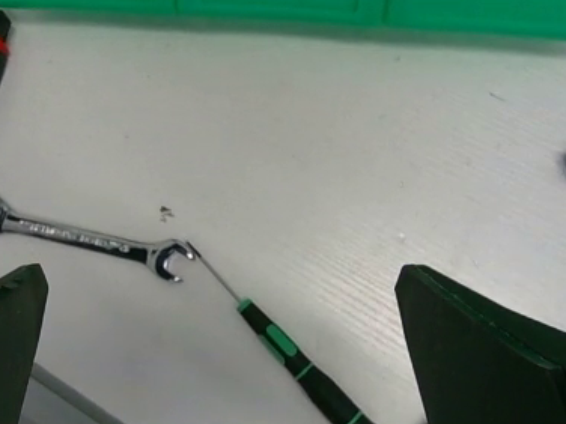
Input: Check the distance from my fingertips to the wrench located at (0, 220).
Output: about 25.5 centimetres
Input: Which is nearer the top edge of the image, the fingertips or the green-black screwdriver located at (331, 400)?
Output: the fingertips
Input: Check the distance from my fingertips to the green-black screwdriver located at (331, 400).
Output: about 19.3 centimetres
